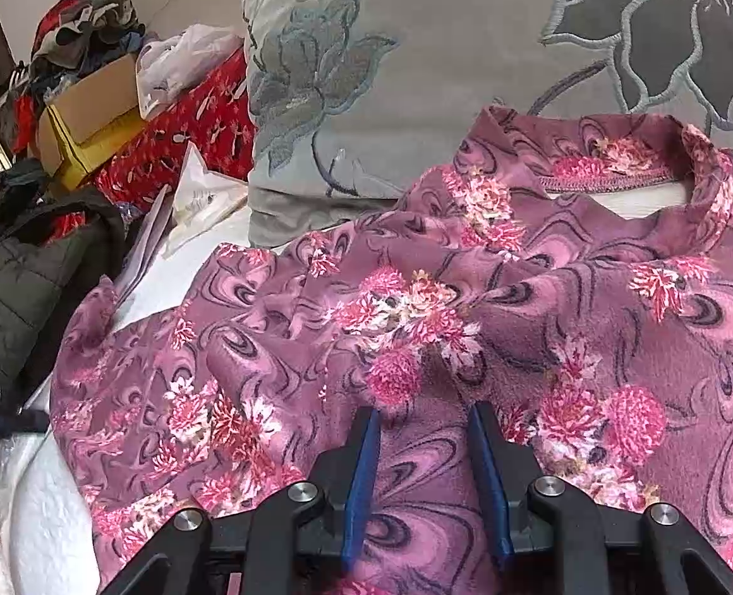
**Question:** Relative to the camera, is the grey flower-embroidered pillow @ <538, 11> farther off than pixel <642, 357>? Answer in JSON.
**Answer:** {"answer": true}

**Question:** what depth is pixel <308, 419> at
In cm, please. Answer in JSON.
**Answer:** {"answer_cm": 11.7}

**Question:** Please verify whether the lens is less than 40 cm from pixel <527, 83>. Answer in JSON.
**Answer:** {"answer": true}

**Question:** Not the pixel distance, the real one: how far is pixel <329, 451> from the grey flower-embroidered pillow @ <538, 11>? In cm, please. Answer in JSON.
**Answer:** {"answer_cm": 23.2}

